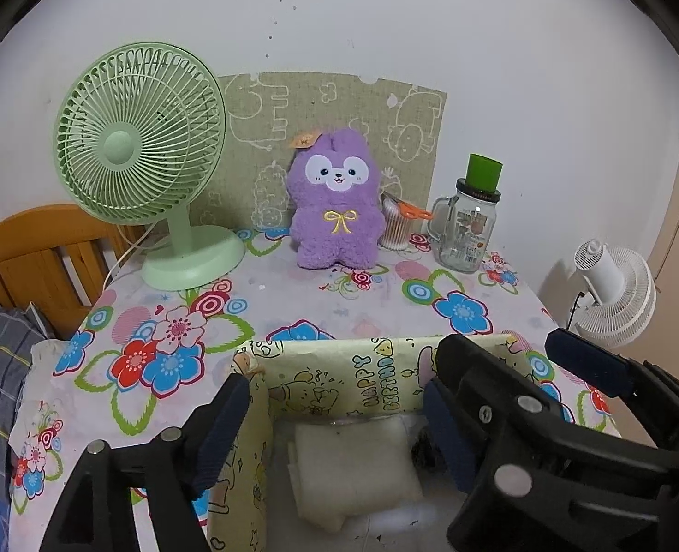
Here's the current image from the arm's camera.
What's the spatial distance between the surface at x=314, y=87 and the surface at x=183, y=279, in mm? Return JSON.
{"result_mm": 356}
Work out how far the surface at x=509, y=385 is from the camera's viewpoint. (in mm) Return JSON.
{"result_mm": 62}
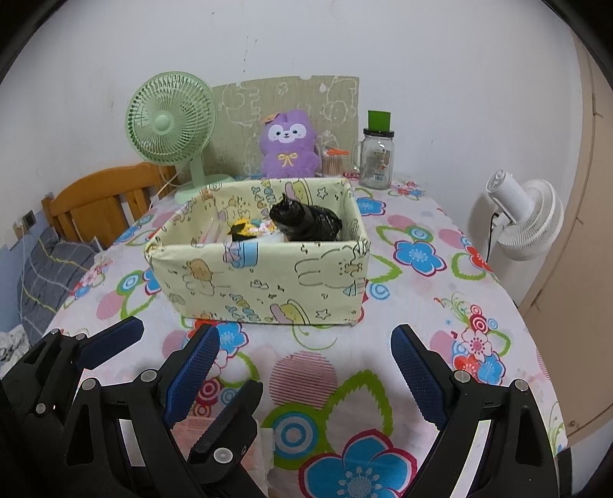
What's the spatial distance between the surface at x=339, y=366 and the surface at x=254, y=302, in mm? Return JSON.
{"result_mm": 95}
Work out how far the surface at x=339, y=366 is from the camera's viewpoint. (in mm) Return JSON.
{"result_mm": 193}
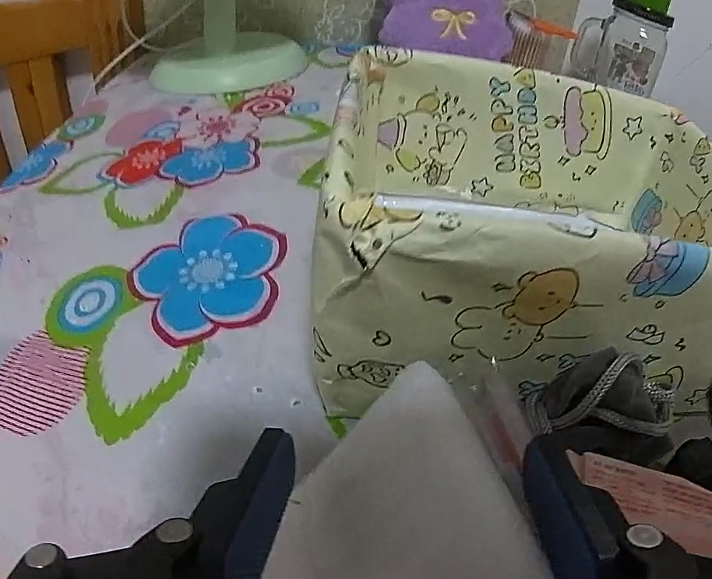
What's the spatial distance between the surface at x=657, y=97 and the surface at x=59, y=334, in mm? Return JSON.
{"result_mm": 754}
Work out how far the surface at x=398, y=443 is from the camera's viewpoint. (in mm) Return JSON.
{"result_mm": 120}
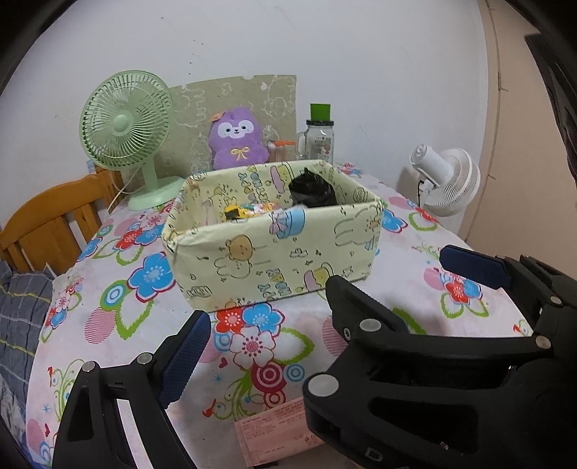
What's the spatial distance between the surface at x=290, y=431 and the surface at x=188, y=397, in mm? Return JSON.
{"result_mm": 89}
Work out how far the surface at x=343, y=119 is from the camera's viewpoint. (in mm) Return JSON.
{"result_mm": 616}
